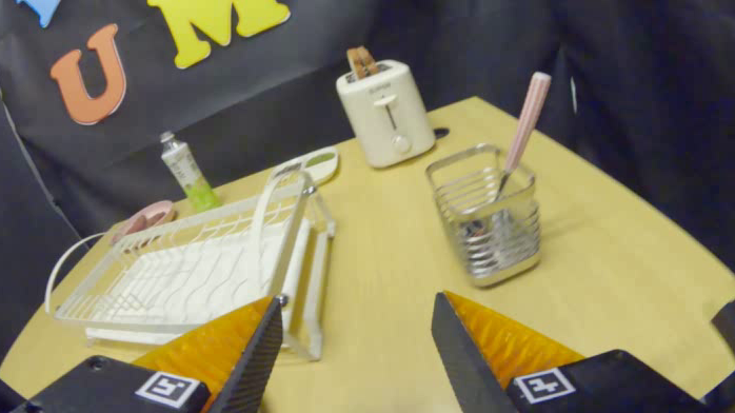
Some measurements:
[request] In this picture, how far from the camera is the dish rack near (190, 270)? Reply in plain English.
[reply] The camera is 45.4 cm from the dish rack near (190, 270).
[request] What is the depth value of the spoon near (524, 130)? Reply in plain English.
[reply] 21.8 cm, roughly.
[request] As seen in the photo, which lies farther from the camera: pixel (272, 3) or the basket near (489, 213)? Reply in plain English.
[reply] The farther one is pixel (272, 3).
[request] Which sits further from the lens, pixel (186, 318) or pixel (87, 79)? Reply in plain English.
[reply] Pixel (87, 79) is farther.
